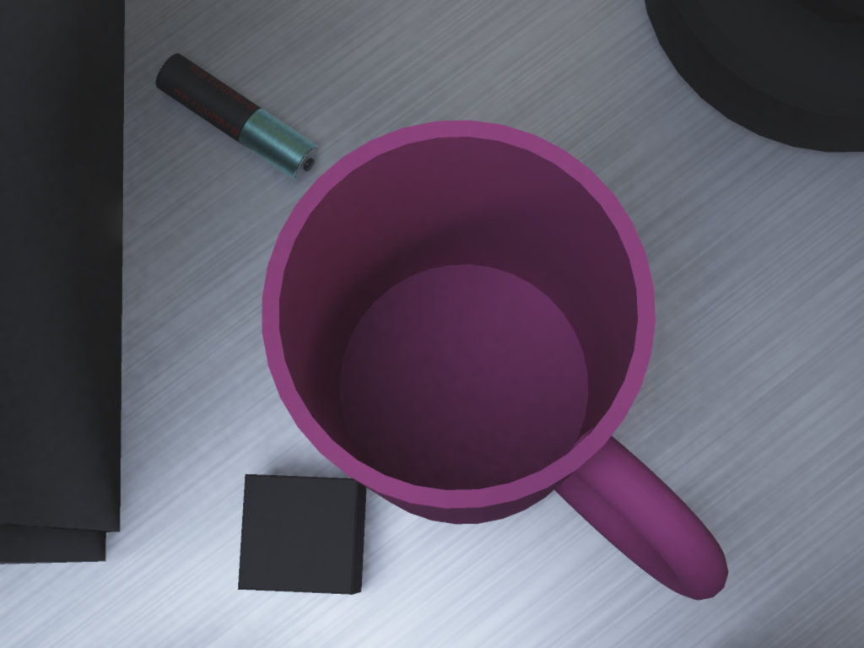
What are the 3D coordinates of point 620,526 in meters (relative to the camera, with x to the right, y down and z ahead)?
(0.042, 0.045, 0.317)

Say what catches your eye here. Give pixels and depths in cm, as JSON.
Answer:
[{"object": "cube", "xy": [302, 534], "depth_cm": 32.6}, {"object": "battery", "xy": [236, 116], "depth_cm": 35.9}]

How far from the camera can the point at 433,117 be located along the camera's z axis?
368mm

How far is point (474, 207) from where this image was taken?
298 millimetres

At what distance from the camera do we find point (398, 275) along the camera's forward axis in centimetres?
34.9

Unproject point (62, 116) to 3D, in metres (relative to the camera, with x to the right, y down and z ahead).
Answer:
(-0.081, -0.045, 0.314)

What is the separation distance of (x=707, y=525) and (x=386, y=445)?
8.1 centimetres

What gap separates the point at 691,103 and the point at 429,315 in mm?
87

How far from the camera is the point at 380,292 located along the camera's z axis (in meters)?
0.352

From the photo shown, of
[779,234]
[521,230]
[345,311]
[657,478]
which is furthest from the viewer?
[779,234]

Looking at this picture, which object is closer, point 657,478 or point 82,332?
point 657,478

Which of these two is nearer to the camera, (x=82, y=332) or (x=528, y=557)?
(x=82, y=332)

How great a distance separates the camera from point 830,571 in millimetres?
346

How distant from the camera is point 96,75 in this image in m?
0.344

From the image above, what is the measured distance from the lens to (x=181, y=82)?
36.1cm

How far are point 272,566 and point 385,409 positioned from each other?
5.0cm

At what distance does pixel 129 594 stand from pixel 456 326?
10.4cm

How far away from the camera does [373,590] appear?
13.75 inches
